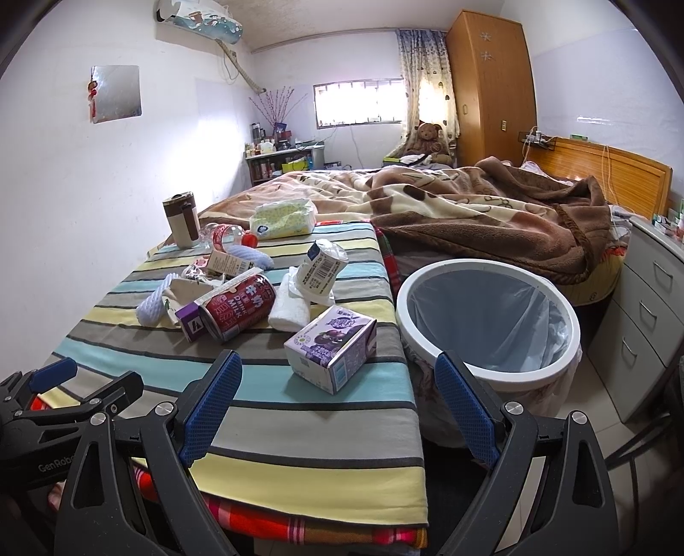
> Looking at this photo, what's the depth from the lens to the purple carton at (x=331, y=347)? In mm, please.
That's 206 mm.
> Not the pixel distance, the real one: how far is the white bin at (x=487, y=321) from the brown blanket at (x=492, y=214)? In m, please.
I get 0.549 m.
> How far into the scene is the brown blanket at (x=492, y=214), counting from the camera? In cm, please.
The brown blanket at (x=492, y=214) sits about 73.8 cm away.
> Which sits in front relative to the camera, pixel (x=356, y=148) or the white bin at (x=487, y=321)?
The white bin at (x=487, y=321), by the look of it.
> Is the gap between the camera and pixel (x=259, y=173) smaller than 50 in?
no
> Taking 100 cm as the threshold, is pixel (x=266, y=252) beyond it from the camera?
no
